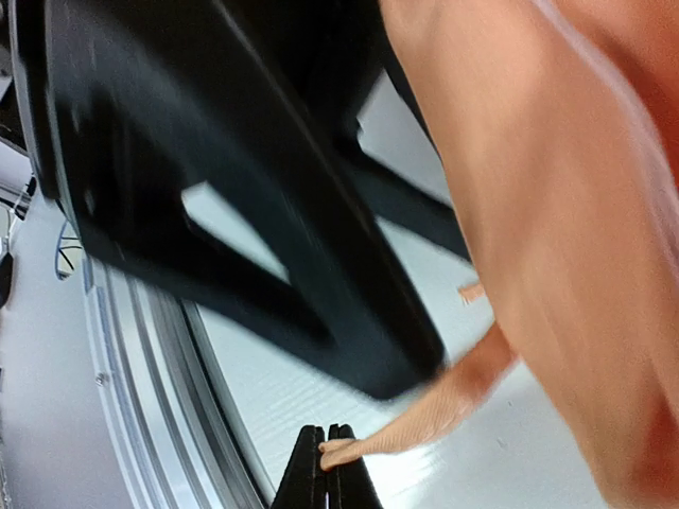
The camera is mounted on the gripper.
Q1. Is the point at (408,496) farther from the camera than the point at (240,427), or is it the other way around? Answer in a sentence.
A1. That would be the point at (240,427).

Q2. Distance of the point at (210,218) from the lens in mm? Tell me briefly.
A2. Depth: 236 mm.

Q3. What is the depth value of the point at (119,475) in mm? Tell me briefly.
A3. 202 mm or so.

